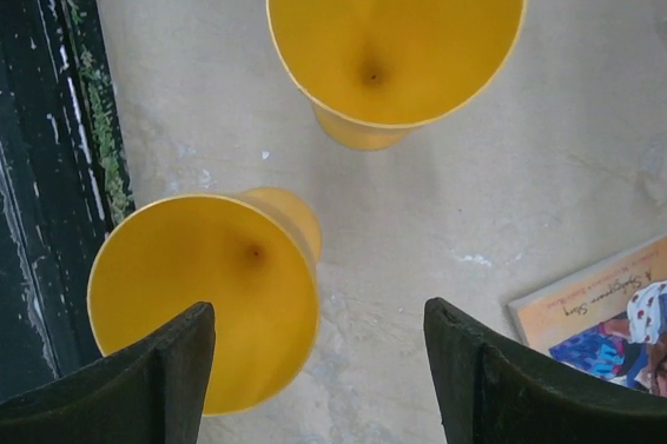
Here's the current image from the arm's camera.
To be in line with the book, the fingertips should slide 21 centimetres to the right.
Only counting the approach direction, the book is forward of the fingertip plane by 8 centimetres.
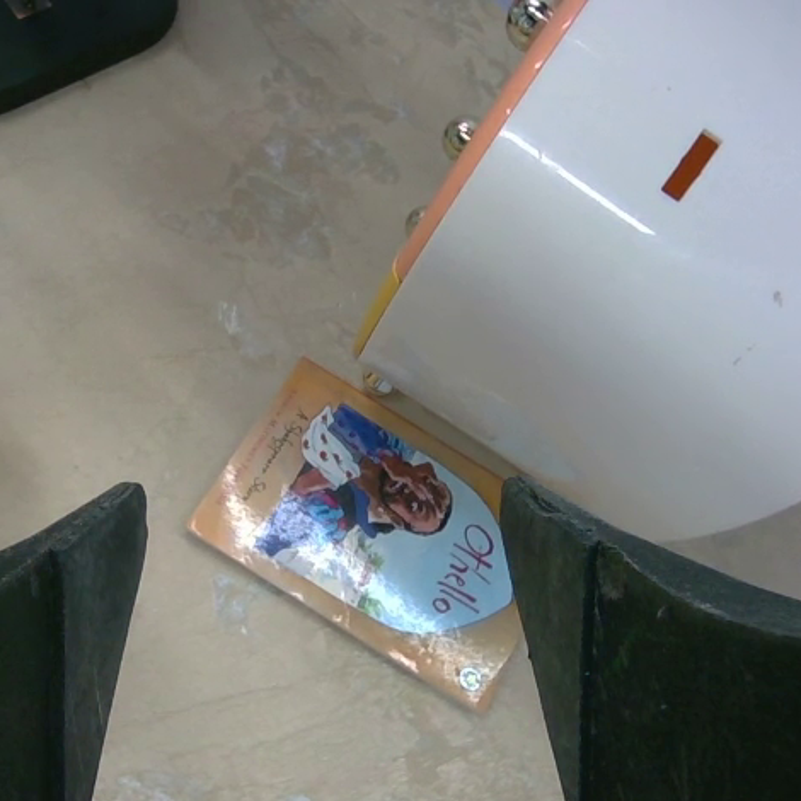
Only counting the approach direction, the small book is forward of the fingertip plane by 13 centimetres.
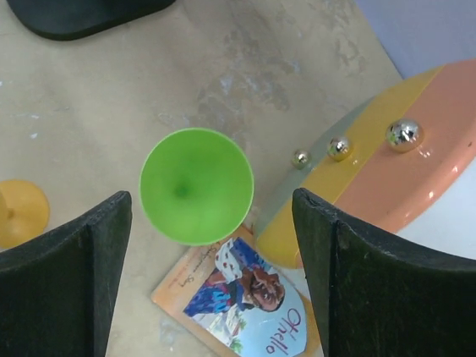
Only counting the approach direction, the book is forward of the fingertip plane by 3 centimetres.
